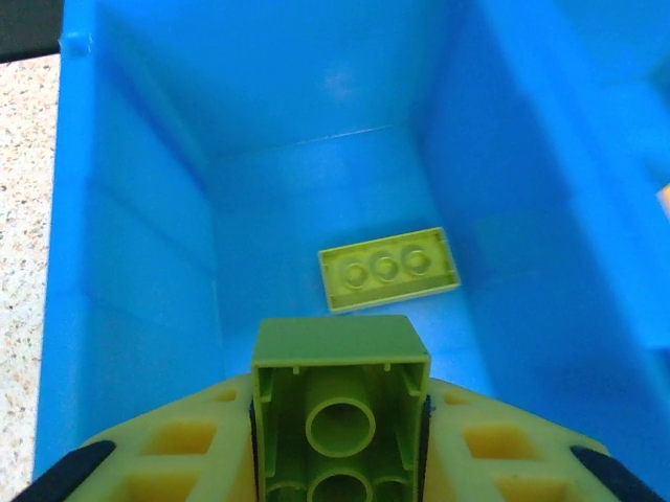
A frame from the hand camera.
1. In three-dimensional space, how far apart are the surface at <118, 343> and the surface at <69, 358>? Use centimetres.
roughly 1.9 centimetres
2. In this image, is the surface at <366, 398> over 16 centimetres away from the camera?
no
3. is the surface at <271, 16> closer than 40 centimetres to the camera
yes
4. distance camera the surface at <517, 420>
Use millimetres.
roughly 68 millimetres
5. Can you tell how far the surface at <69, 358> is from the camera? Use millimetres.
roughly 99 millimetres
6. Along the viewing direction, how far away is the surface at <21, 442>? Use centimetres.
roughly 19.8 centimetres
